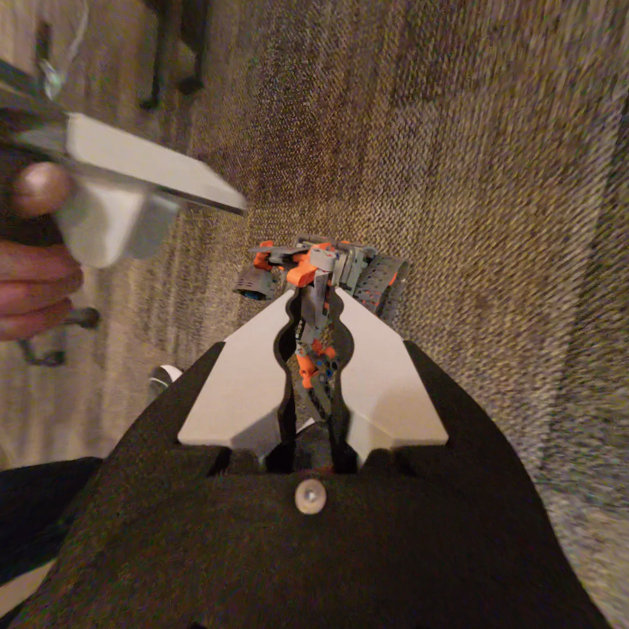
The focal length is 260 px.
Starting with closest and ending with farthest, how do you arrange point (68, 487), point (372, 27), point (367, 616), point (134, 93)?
point (367, 616)
point (372, 27)
point (68, 487)
point (134, 93)

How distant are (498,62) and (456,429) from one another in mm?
462

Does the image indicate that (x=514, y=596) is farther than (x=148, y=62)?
No

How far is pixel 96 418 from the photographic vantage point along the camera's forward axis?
0.950 metres

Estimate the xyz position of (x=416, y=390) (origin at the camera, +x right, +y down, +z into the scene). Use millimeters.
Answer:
(29, 22, 76)

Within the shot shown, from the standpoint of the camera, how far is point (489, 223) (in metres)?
0.324

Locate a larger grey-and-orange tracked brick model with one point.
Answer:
(340,269)

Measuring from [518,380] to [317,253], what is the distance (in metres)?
0.307

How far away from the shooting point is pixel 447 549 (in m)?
0.043

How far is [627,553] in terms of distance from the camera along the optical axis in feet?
0.852

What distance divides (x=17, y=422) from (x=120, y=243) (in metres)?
2.249

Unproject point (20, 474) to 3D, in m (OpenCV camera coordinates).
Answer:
(-0.456, 0.248, 0.409)

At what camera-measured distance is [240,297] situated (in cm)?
55.6

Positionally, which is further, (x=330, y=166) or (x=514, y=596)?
(x=330, y=166)

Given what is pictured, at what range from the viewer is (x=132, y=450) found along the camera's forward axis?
60 mm

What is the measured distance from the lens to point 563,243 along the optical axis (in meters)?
0.288

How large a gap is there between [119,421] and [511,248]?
3.611 feet

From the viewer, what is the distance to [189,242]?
2.135 feet
